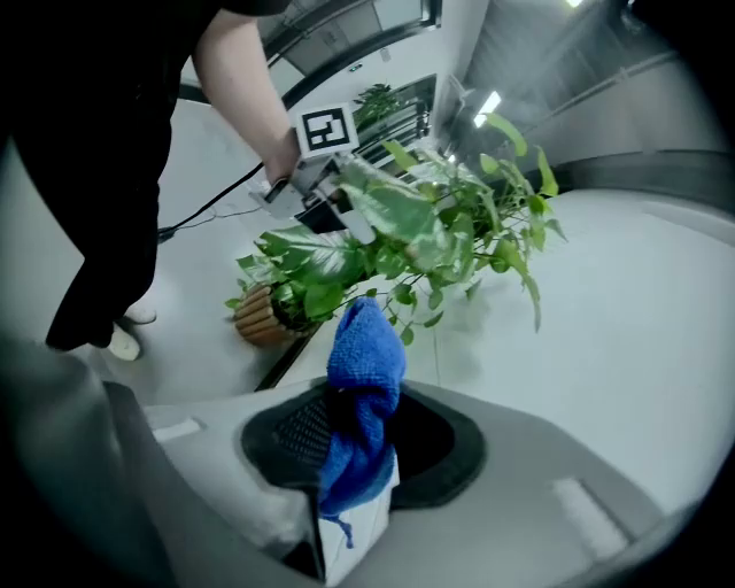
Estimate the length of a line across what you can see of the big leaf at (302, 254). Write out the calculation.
Real size: about 24.2 cm
Endpoints: (265, 254), (360, 254)
Size in the image = 360 - 265 = 95 px
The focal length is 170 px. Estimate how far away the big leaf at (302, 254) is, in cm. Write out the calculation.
Depth = focal length * real size / size in the image = 170 * 24.2 / 95 = 43.3 cm
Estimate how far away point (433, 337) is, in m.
0.620
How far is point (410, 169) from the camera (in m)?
0.319
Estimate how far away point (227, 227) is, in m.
1.085
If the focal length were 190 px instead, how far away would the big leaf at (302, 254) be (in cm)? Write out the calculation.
Depth = focal length * real size / size in the image = 190 * 24.2 / 95 = 48.4 cm
